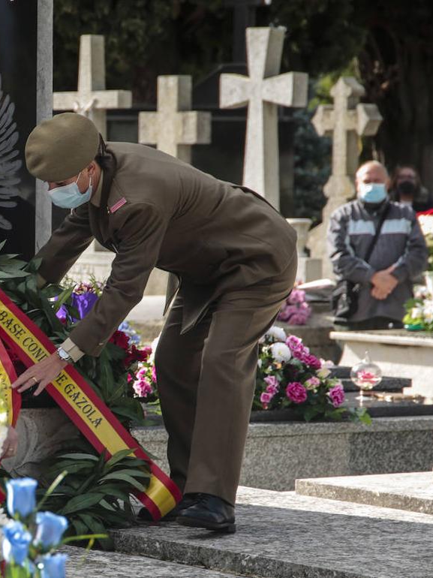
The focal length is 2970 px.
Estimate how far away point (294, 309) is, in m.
23.344
